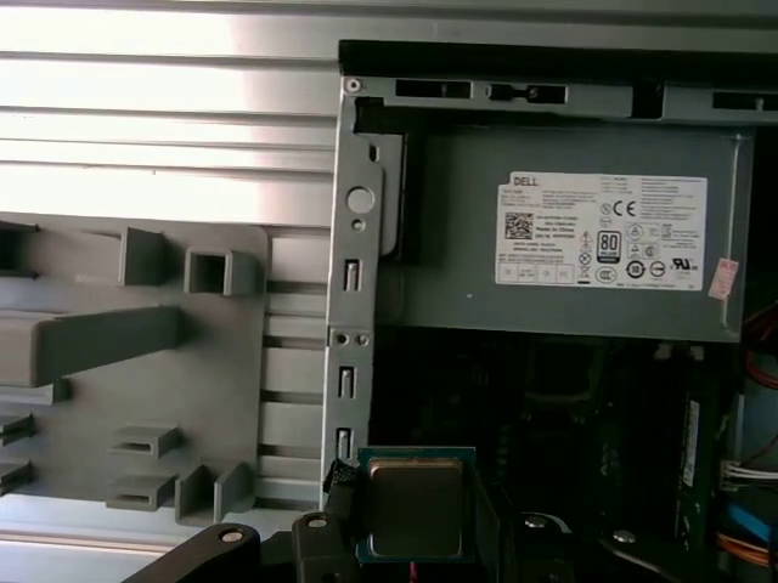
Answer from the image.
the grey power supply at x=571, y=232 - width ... 3 inches
